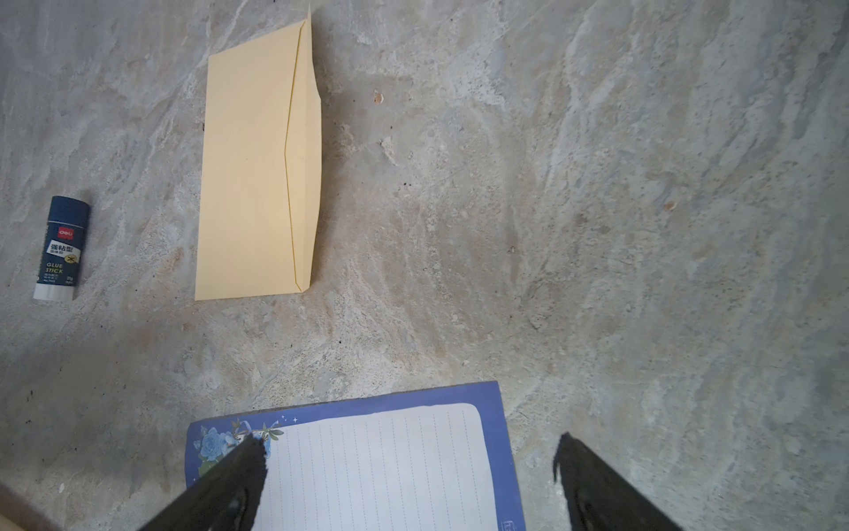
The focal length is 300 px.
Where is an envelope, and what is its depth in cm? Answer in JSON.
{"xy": [261, 174], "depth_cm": 25.3}
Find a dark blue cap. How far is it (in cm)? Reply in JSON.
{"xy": [69, 211], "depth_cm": 30.0}
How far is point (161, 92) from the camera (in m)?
0.304
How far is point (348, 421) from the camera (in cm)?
20.6
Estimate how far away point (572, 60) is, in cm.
18.7
